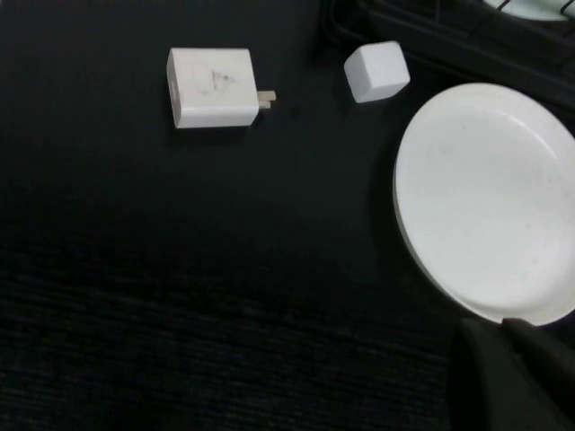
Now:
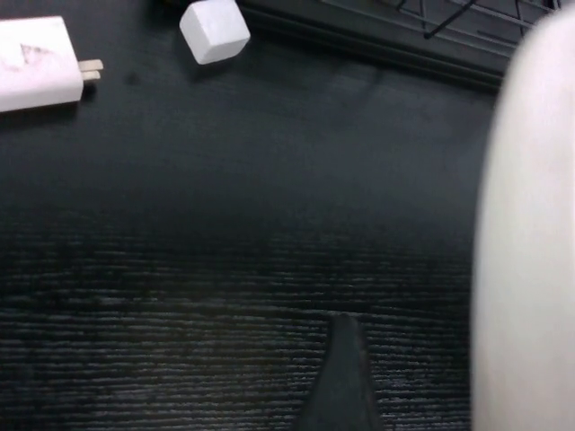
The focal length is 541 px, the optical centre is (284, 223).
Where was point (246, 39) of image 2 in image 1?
[406, 82]
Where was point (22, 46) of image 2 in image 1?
[214, 73]
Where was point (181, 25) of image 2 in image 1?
[345, 66]
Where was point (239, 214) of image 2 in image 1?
[375, 248]
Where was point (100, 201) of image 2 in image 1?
[254, 218]
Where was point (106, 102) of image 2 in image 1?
[271, 130]
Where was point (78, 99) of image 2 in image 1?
[249, 124]
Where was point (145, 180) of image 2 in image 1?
[295, 204]
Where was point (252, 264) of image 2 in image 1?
[382, 299]
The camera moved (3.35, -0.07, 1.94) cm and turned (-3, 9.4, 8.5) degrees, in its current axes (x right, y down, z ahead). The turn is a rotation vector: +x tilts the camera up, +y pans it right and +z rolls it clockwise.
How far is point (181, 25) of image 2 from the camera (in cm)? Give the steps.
In image 1: (345, 66)
Lens distortion: small
Without the rotation = (345, 66) rotated by (3, -9.4, -8.5) degrees = (230, 34)
Parallax in x = 230 - 181 = 49 px
Pixels from centre = 230 - 284 = -54 px
Depth = (focal length * move right - pixels from centre * move ahead) / parallax = (541 * 3.35 - (-54) * 1.94) / 49 = (1812.35 - (-104.76)) / 49 = 1917.11 / 49 = 39.1 cm
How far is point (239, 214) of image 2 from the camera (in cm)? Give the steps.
In image 1: (375, 248)
Lens distortion: small
Without the rotation = (375, 248) rotated by (3, -9.4, -8.5) degrees = (286, 213)
Parallax in x = 286 - 239 = 47 px
Pixels from centre = 286 - 284 = 2 px
Depth = (focal length * move right - pixels from centre * move ahead) / parallax = (541 * 3.35 - 2 * 1.94) / 47 = (1812.35 - 3.88) / 47 = 1808.47 / 47 = 38.5 cm
